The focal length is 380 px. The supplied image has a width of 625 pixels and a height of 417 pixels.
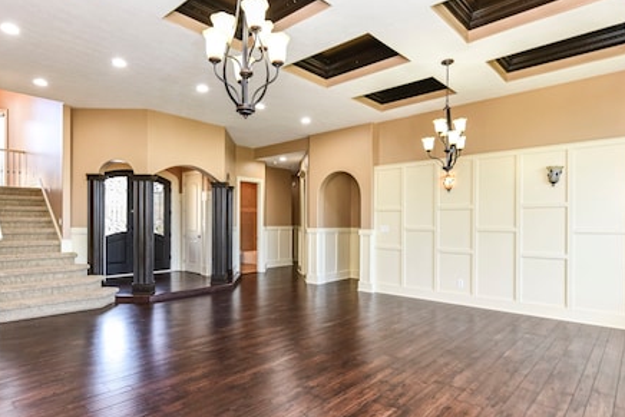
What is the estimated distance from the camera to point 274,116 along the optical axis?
6515 millimetres

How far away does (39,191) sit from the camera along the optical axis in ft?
21.7

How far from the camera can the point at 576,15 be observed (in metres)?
3.68

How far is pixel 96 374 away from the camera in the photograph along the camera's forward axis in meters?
2.91

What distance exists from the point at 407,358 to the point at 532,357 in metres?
1.18

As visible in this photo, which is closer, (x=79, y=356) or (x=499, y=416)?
(x=499, y=416)

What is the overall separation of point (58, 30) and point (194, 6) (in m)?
1.34

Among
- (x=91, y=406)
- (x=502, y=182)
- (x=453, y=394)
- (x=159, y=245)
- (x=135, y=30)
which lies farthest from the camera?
(x=159, y=245)

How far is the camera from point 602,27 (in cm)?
399

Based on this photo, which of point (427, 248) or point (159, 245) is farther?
point (159, 245)

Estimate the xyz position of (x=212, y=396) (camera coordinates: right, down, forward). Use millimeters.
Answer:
(-721, 1340, 2635)

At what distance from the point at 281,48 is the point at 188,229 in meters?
6.57

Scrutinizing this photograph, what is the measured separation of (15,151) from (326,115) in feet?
19.7

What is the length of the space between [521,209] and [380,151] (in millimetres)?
2383

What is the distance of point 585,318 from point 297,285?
4283mm

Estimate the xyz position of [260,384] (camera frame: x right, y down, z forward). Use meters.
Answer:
(-0.41, 1.35, 2.87)

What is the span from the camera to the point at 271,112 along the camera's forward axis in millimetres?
6273

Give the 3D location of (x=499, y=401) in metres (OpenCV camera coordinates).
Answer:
(1.29, 1.36, 2.82)

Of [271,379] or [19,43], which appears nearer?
[271,379]

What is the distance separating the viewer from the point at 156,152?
6063 millimetres

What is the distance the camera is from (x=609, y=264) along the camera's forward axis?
16.4ft

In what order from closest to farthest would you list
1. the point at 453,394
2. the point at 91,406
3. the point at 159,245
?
the point at 91,406, the point at 453,394, the point at 159,245

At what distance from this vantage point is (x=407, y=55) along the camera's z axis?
14.3 feet
